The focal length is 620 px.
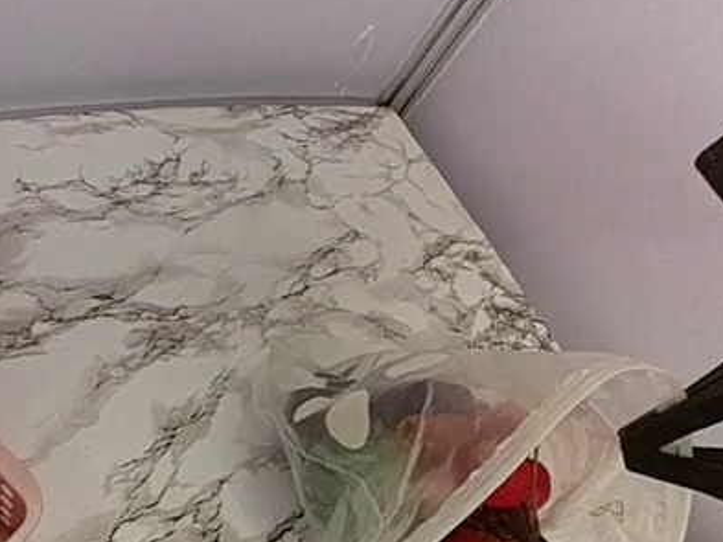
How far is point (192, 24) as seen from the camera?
530 mm

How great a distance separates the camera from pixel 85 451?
351 mm

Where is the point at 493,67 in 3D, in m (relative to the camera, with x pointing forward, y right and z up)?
(0.665, 0.148, 0.231)

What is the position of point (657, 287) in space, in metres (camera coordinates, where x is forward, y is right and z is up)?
(0.572, 0.295, -0.013)

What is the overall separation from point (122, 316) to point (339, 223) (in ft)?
0.824

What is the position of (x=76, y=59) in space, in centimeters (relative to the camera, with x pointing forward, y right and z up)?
(48.2, -24.6, 18.7)

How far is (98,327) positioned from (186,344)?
0.218 feet

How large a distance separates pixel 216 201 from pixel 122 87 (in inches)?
5.75

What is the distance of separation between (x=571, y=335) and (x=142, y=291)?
446 millimetres

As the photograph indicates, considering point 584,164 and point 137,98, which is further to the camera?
point 584,164

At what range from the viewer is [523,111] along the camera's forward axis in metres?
0.650

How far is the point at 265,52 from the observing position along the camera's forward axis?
24.17 inches

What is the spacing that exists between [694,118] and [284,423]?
458mm

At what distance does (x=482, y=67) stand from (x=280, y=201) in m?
0.285

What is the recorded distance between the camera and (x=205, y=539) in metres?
0.354

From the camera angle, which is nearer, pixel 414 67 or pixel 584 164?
pixel 584 164

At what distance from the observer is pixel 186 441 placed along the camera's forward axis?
39.1cm

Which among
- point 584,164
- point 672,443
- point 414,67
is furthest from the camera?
point 414,67

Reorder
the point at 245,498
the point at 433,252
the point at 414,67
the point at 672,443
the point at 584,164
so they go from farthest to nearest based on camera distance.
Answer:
the point at 414,67 > the point at 433,252 > the point at 584,164 > the point at 245,498 > the point at 672,443

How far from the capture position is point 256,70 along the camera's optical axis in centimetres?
63.0

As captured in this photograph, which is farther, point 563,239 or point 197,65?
point 563,239

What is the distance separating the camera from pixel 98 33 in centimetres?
47.6

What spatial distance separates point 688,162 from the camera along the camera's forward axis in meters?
0.532
